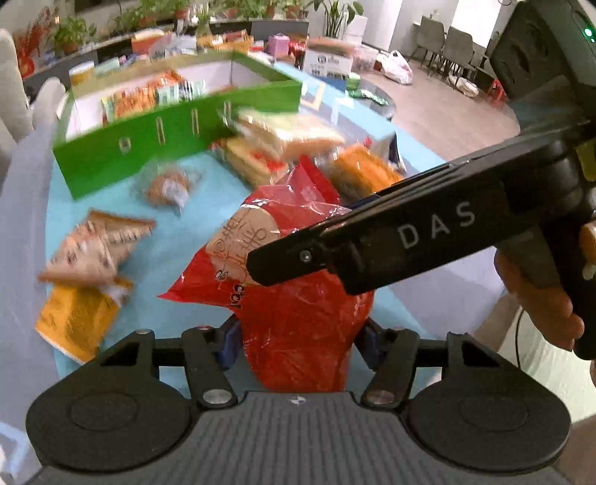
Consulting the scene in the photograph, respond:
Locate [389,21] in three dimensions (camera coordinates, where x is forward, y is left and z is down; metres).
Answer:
(2.785, -1.309, -3.235)

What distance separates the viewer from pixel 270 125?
0.772 feet

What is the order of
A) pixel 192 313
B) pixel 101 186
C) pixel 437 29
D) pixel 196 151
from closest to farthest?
pixel 192 313 → pixel 101 186 → pixel 196 151 → pixel 437 29

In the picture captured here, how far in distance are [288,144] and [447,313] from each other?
19.5 cm

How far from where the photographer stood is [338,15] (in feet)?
6.840

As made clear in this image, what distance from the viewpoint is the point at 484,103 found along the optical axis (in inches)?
110.25

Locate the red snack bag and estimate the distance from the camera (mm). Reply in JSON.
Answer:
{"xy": [298, 299], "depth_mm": 126}

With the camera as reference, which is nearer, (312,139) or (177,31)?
(312,139)

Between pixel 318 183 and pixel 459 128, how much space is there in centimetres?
239.5

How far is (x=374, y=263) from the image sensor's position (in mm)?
87

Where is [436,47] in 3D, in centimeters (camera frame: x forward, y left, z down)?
(267.8, -189.7, -274.2)

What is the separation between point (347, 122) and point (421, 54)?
444.7cm

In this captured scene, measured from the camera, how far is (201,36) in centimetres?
84.9

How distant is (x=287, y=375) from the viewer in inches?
4.99

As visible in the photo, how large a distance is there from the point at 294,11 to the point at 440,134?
1767 millimetres

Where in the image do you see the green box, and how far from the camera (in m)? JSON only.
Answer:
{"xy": [175, 149], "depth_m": 0.252}

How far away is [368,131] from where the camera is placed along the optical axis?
1.180ft

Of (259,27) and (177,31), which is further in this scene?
(259,27)

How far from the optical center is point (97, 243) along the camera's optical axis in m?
0.154
